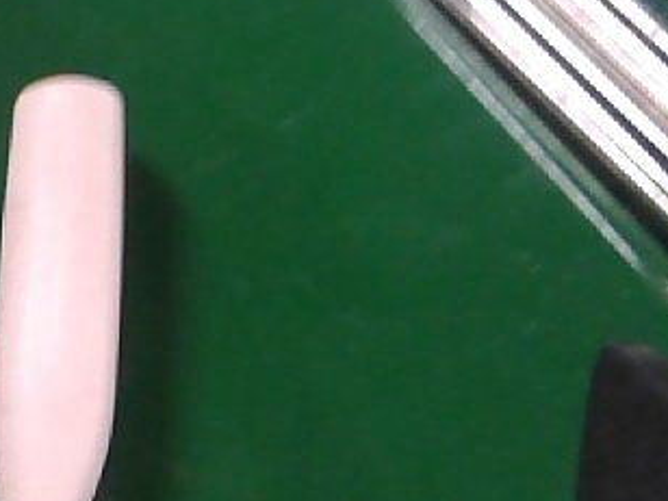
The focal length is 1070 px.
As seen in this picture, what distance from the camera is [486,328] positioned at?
0.410 m

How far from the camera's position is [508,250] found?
1.399ft

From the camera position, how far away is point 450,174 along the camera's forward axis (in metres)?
0.439

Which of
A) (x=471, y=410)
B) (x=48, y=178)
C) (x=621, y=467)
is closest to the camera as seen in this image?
(x=621, y=467)

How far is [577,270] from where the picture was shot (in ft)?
1.401

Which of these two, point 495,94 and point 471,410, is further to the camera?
point 495,94

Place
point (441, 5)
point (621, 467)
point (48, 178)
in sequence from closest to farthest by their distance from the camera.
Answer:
point (621, 467)
point (48, 178)
point (441, 5)

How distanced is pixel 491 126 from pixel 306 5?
0.096 meters

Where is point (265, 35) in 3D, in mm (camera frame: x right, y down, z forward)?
(-29, -92, 456)

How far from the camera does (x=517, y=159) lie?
44.6cm

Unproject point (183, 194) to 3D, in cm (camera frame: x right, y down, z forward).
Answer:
(-5.9, -2.2, 41.7)

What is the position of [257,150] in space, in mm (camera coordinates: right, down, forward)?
(-31, -40, 430)

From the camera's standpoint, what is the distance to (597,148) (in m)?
0.455

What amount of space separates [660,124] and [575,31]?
5.5cm

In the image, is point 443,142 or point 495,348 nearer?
point 495,348

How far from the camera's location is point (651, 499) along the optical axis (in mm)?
110

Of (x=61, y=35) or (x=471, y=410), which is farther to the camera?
(x=61, y=35)

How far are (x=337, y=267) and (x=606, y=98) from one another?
145 millimetres

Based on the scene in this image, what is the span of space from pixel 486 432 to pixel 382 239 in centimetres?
8.1

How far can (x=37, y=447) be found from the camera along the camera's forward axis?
30.7cm

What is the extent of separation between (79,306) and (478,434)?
5.93 inches

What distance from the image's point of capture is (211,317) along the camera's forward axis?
0.396 meters

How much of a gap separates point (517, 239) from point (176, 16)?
0.170 metres
